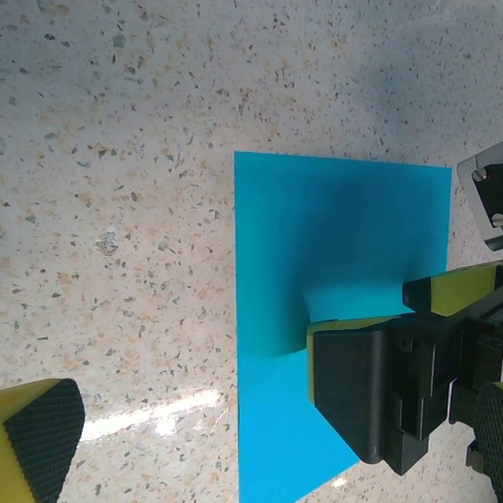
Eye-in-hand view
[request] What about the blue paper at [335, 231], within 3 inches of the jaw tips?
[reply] Nope.
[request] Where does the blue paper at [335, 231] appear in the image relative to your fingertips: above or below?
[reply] Above.
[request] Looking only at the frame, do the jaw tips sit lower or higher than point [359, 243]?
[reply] Lower.
